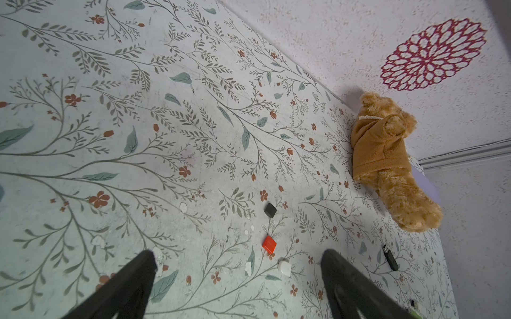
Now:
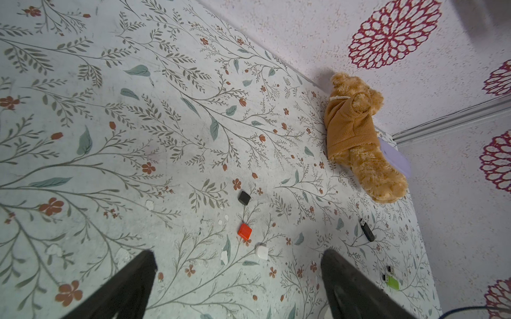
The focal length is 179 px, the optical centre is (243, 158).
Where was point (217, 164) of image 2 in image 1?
[247, 173]
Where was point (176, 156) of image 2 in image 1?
[210, 162]
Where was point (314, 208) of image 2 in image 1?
[337, 228]
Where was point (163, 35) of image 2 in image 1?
[204, 45]
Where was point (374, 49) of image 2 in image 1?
[409, 71]
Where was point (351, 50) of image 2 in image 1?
[384, 71]
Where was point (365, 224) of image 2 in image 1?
[388, 251]
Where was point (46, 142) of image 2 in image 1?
[100, 139]
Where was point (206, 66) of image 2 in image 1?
[241, 77]
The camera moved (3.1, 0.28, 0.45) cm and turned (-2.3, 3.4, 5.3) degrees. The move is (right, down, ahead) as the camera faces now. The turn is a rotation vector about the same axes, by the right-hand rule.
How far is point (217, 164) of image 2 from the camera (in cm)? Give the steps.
In image 1: (247, 173)
Lens distortion: small
With the camera's turn undone = (247, 173) rotated by (2.3, -3.4, -5.3) degrees = (237, 166)
Shift in x = 237 - 217 = 20 px
Pixels from centre = 237 - 243 = -6 px
Depth = (focal length * move right - pixels from centre * move ahead) / shift = (179 * 3.1 - (-6) * 0.45) / 20 = (554.9 - (-2.7)) / 20 = 557.6 / 20 = 27.9 cm
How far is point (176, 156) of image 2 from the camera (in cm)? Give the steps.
In image 1: (210, 162)
Lens distortion: small
With the camera's turn undone = (210, 162) rotated by (2.3, -3.4, -5.3) degrees = (199, 158)
Shift in x = 199 - 176 = 23 px
Pixels from centre = 199 - 243 = -44 px
Depth = (focal length * move right - pixels from centre * move ahead) / shift = (179 * 3.1 - (-44) * 0.45) / 23 = (554.9 - (-19.8)) / 23 = 574.7 / 23 = 25.0 cm
